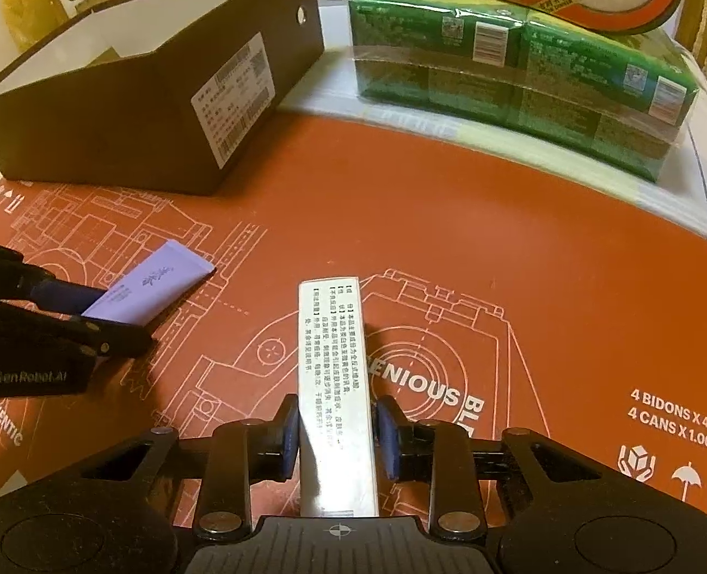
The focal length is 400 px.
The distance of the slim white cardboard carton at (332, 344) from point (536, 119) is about 24.4cm.
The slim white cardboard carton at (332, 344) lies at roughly 14.1cm from the camera.
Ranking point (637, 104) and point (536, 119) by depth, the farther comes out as point (536, 119).
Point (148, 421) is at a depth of 18.3cm.
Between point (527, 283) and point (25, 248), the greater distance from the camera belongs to point (25, 248).
